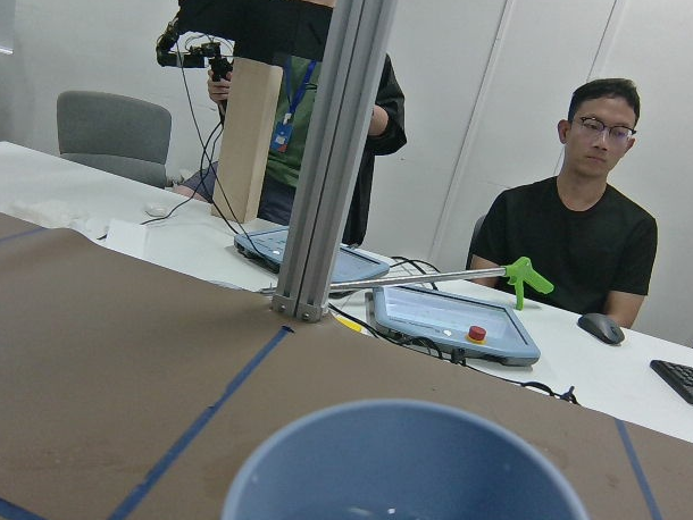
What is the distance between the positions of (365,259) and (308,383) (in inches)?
26.29

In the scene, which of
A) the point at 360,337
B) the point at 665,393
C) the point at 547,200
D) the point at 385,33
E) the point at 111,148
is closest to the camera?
the point at 385,33

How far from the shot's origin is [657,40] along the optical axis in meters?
2.200

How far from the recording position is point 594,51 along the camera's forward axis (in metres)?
2.259

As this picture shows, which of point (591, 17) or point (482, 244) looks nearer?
point (482, 244)

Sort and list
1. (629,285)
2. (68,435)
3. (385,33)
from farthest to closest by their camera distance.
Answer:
1. (629,285)
2. (385,33)
3. (68,435)

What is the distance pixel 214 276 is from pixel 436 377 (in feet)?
1.736

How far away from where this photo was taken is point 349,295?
41.31 inches

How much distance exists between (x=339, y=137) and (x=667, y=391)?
0.814 metres

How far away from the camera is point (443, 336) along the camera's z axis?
2.961ft

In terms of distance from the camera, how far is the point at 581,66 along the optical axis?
228.3 cm

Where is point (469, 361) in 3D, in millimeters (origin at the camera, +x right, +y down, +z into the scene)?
(211, 174, 901)

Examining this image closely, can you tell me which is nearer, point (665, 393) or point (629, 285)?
point (665, 393)

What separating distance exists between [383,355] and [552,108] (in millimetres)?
2089

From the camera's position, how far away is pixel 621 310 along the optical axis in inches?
55.69

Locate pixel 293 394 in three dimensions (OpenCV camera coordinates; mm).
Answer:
(-51, 130, 509)

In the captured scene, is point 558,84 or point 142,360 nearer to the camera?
point 142,360

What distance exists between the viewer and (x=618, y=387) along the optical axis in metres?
0.938

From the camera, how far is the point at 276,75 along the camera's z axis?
1275mm

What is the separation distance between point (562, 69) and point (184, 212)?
1820mm

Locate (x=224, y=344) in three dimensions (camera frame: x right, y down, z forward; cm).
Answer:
(-13.2, 9.1, 56.7)

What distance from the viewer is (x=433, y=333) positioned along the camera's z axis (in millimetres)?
904

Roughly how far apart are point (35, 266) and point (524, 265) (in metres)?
0.953
